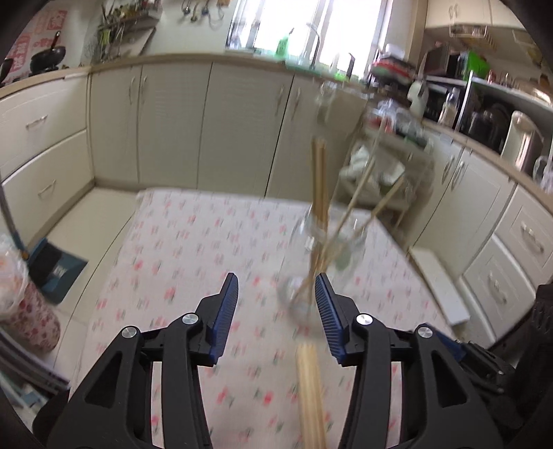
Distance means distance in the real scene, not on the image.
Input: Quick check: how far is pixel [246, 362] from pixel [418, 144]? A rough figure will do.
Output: The distance is about 39 inches.
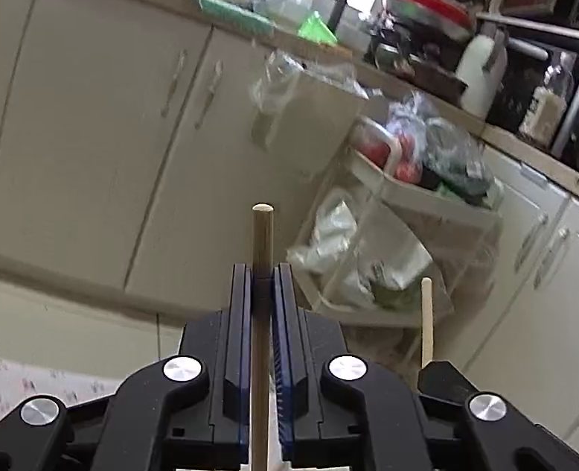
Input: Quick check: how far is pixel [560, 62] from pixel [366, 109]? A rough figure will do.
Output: The distance is about 23 inches.
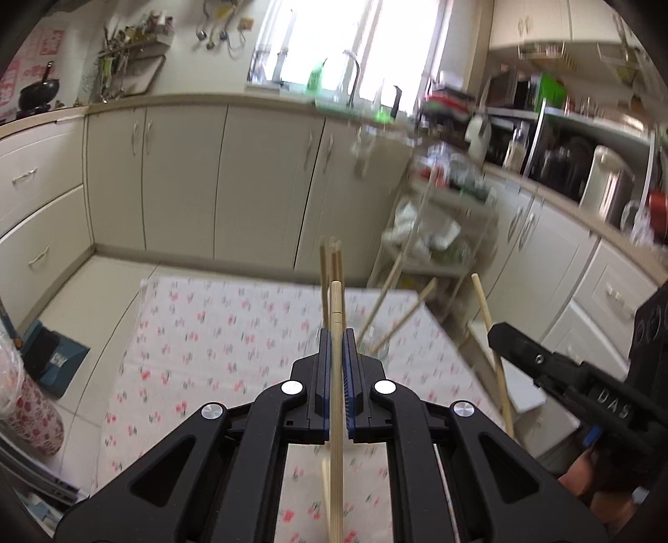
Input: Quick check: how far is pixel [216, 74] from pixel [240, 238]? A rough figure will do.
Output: The distance is about 40 inches.
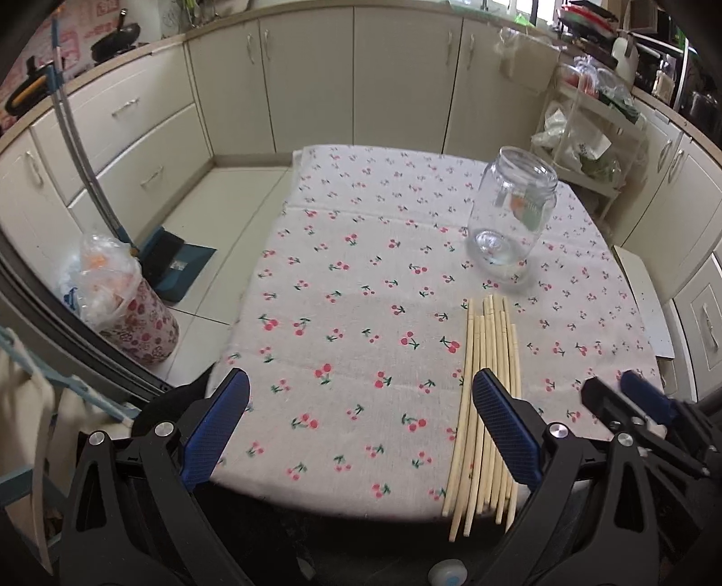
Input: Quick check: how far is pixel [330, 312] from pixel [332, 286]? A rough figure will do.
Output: The distance is about 1 inch.
